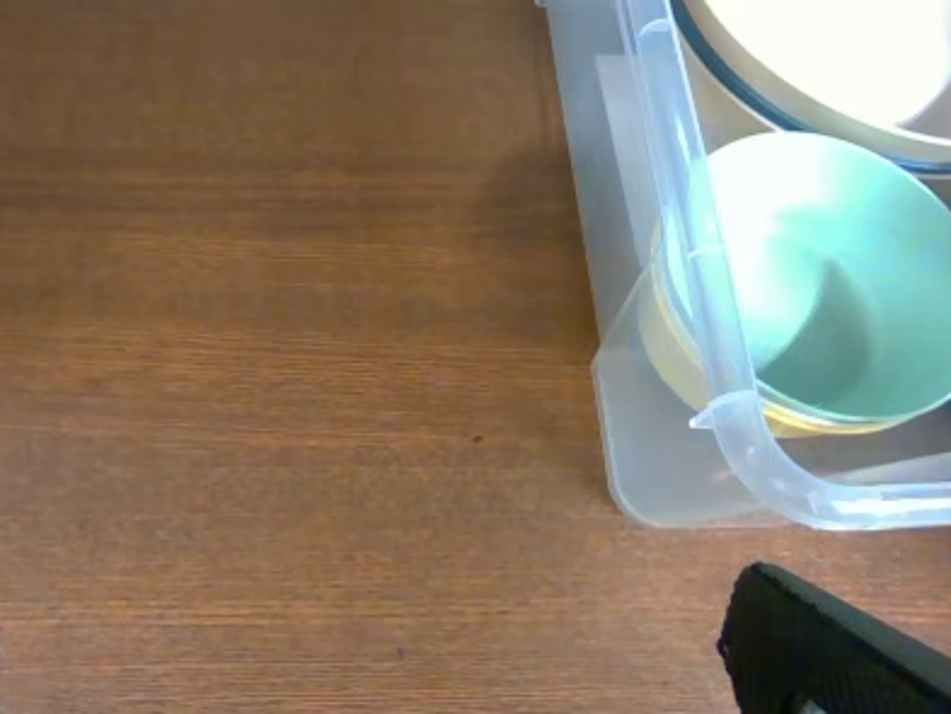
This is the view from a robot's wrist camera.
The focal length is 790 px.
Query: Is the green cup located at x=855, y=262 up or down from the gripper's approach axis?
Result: down
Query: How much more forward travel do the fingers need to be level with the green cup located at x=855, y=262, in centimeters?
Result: 24
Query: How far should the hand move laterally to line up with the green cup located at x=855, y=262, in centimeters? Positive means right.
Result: 21
